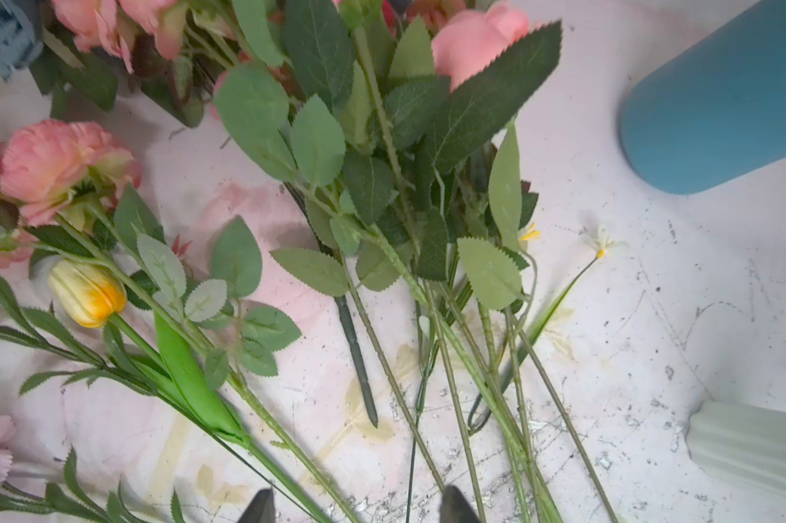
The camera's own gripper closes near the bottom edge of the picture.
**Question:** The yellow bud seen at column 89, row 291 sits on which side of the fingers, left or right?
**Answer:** Left

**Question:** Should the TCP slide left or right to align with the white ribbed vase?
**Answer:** Right

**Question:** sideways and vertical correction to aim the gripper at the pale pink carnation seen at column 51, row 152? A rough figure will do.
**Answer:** Left 163 mm, up 60 mm

